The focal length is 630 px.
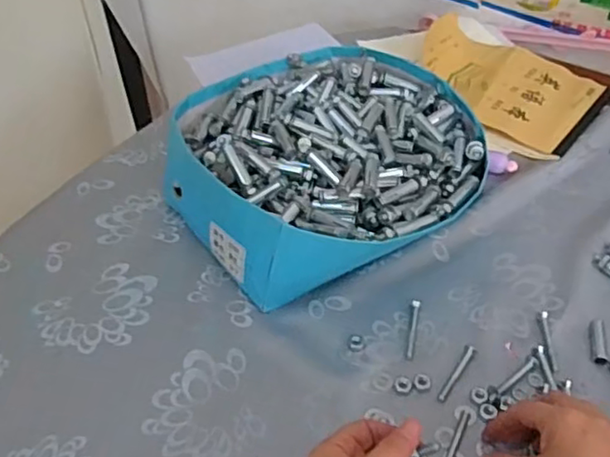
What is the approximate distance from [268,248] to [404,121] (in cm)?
20.6

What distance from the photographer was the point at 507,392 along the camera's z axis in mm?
491

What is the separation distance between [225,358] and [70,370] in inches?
4.89

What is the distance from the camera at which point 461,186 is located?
569 millimetres

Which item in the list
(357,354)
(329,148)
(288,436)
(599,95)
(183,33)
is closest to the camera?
(288,436)

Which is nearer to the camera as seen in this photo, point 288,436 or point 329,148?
point 288,436

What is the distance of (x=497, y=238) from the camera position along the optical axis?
61.5cm

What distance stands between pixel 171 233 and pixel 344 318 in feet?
0.65

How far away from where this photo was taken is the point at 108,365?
514 mm

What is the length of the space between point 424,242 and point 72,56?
1.00 m

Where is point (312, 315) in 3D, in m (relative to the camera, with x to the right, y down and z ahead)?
(0.007, 0.075, 0.549)

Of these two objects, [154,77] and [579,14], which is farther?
[154,77]

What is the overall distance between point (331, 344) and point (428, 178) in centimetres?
17.5

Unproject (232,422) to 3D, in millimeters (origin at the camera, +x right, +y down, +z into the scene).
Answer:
(-55, 147, 478)

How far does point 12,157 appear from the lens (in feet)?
4.33

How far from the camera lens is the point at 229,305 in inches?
21.96

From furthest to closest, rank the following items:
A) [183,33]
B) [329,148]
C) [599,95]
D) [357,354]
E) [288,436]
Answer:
[183,33] > [599,95] > [329,148] > [357,354] > [288,436]

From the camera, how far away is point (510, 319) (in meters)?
0.55

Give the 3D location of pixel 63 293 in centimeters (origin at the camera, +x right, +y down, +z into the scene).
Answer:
(-21.7, 5.8, 56.7)

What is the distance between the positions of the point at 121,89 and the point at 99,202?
2.404ft

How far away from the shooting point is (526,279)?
580 mm

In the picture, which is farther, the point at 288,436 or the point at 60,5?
the point at 60,5

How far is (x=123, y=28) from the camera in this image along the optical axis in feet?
4.11
